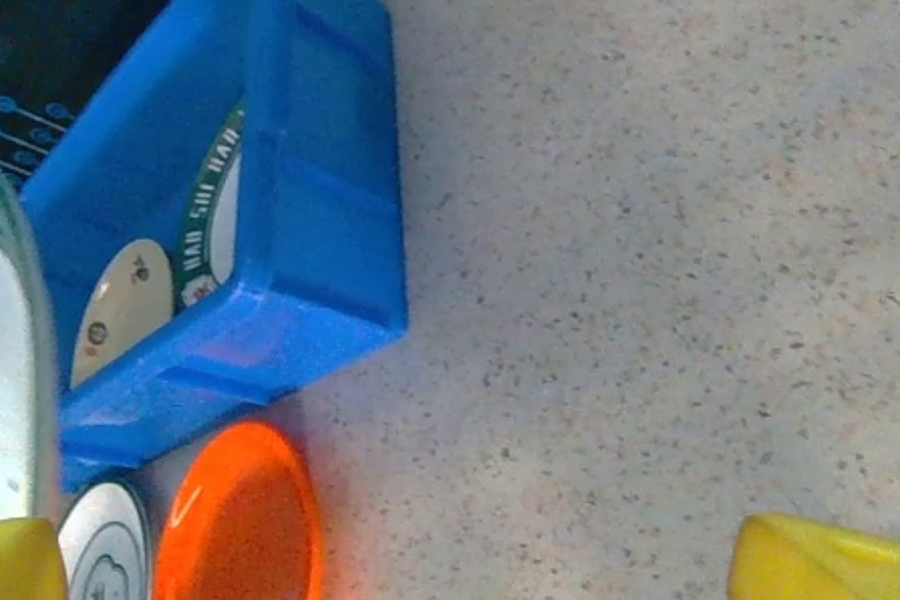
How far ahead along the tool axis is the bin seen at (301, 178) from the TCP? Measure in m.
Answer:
0.252
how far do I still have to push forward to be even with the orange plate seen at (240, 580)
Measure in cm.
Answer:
22.0
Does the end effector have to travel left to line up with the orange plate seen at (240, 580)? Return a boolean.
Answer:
True
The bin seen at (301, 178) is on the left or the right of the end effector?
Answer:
left
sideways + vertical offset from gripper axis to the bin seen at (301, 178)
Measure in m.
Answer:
0.038 to the left and 0.044 down
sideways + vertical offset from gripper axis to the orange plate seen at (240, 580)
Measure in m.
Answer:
0.075 to the left and 0.249 down
